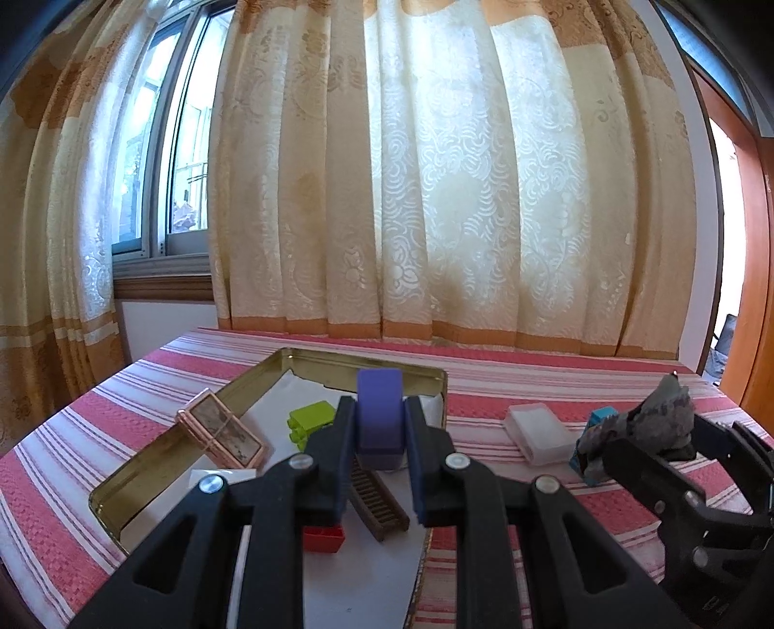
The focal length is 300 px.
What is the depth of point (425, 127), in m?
0.436
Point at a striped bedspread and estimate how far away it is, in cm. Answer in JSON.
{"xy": [482, 387], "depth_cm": 38.1}
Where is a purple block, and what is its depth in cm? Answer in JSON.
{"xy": [380, 387], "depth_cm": 12.0}
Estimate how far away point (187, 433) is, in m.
0.179
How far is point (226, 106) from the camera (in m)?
0.390
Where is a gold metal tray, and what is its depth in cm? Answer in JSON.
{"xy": [165, 459], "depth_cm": 16.7}
